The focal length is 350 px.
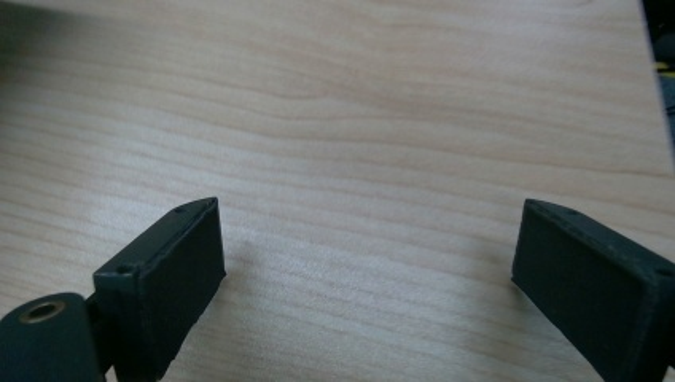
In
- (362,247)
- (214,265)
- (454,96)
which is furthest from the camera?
(454,96)

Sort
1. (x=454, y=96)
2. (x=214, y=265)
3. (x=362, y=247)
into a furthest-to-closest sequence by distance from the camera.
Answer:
(x=454, y=96)
(x=362, y=247)
(x=214, y=265)

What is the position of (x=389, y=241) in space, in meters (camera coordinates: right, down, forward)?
(0.017, 0.016, 0.109)

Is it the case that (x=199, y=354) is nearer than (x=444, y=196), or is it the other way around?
(x=199, y=354)

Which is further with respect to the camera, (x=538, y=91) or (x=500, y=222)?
(x=538, y=91)

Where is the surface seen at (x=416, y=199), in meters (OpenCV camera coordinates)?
(0.027, 0.003, 0.115)

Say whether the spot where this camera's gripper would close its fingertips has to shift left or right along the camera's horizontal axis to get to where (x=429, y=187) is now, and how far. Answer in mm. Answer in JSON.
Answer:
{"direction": "right", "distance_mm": 23}

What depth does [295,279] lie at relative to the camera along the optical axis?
0.338ft

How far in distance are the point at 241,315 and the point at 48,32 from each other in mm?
154

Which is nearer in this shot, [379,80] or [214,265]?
[214,265]

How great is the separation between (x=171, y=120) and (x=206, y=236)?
7.1cm

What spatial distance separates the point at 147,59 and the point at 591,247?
0.538 ft

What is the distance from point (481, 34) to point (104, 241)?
16.8 cm

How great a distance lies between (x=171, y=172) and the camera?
0.12 m

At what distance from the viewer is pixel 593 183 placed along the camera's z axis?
11.9 centimetres

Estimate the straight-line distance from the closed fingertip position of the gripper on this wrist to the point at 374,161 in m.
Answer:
0.02

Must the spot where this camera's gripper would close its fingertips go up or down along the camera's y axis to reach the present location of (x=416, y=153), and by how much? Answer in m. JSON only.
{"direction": "up", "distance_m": 0.020}

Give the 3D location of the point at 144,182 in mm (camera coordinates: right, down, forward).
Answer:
(-66, -3, 118)

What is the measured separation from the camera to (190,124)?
0.13 m

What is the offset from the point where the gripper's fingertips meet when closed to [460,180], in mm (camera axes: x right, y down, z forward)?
(34, -10, 7)

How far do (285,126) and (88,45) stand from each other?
9.8 cm

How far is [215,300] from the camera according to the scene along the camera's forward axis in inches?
3.96

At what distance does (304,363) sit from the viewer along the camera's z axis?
93 mm

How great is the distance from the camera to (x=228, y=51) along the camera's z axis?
146 millimetres

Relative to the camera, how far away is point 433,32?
0.503 feet

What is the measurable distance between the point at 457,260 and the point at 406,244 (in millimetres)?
16

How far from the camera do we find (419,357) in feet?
0.31
